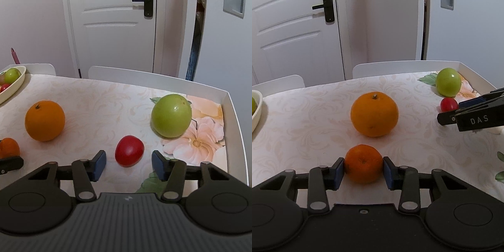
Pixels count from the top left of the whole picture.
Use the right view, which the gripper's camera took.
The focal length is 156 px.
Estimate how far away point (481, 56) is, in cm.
38.5
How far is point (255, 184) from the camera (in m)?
0.15
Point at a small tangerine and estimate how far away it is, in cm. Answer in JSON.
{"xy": [363, 163], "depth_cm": 13.3}
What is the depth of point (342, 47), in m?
1.03
